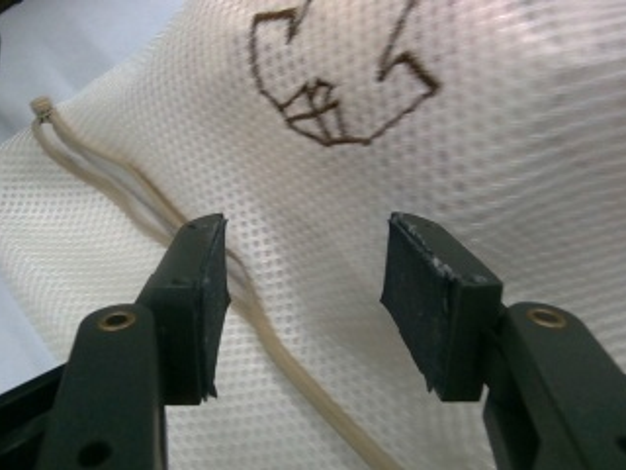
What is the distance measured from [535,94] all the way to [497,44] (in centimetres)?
1.7

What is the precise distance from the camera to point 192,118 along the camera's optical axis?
0.16 meters

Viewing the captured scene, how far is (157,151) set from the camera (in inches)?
6.73

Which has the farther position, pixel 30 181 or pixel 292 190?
pixel 30 181

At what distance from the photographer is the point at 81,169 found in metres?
0.19

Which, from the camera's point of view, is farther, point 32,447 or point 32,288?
point 32,288

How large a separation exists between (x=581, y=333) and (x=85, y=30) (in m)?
0.31

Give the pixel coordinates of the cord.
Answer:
[112,185]

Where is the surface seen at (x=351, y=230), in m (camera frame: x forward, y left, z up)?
(0.142, -0.012, 0.002)

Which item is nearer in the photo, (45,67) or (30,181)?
(30,181)

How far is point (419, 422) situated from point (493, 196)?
0.07m

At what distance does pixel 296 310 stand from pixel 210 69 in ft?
0.30

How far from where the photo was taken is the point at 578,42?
11.2cm

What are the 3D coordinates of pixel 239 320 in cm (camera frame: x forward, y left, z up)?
(15.7, 2.7, -3.2)

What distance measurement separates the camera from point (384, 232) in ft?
0.42

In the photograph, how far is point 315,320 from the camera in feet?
0.49

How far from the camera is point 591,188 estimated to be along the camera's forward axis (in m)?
0.12

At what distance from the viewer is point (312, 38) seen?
0.437ft
